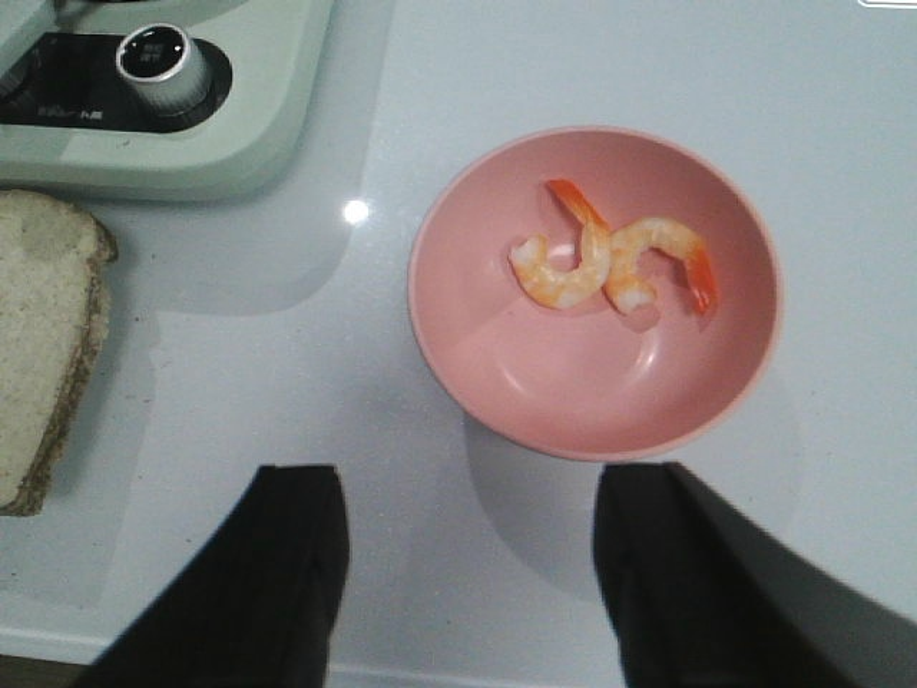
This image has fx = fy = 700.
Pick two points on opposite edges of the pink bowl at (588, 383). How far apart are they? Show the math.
Physical size ≈ 13.2 cm
Edges: (429, 211), (759, 375)
Size in the image = √((759 − 429)² + (375 − 211)²) = 369 px
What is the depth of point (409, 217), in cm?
34.2
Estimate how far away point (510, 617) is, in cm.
27.5
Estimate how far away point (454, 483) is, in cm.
29.5
